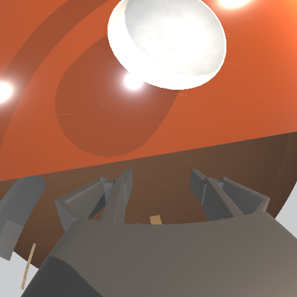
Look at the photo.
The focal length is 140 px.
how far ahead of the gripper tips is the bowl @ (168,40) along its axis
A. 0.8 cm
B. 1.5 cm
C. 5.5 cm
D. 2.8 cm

C

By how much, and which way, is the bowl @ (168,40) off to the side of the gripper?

Right: 1.5 cm.

